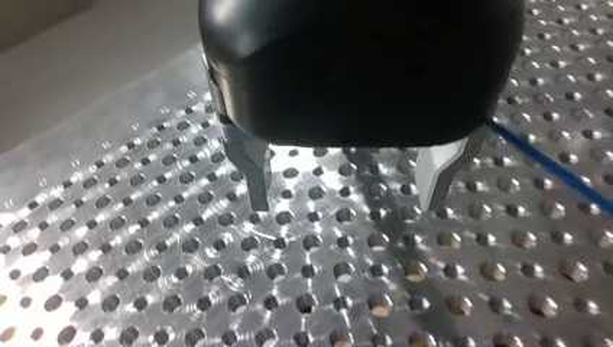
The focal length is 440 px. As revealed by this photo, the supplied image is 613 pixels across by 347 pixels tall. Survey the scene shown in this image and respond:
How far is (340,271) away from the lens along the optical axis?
7.14 inches

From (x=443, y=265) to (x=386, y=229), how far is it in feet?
0.093

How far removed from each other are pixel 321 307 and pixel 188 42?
24.6 centimetres

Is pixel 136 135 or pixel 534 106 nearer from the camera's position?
pixel 534 106

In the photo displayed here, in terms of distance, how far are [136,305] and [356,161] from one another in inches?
4.74

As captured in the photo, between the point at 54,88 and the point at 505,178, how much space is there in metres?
0.311

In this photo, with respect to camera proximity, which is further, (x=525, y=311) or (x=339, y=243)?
(x=339, y=243)

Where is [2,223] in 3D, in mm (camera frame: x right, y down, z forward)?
(-165, 19, 235)

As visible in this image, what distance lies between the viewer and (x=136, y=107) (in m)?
0.284

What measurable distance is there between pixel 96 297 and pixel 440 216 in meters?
0.155

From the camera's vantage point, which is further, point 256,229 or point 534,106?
point 534,106

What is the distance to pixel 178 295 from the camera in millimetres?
187

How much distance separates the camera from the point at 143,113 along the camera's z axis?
0.279 metres

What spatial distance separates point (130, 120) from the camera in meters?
0.276

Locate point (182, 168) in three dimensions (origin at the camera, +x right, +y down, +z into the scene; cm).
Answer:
(-7.0, -1.0, 23.8)

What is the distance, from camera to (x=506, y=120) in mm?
220

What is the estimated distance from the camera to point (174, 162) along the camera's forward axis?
0.243m

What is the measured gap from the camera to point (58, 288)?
0.200m

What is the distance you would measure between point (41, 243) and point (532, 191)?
234mm

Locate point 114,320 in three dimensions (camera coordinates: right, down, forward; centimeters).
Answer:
(-8.2, 5.6, 18.4)

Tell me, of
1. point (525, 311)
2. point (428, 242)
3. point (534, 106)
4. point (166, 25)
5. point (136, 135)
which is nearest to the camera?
point (525, 311)

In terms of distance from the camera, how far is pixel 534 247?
173mm

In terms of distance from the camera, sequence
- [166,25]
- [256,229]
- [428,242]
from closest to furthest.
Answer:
[428,242] < [256,229] < [166,25]
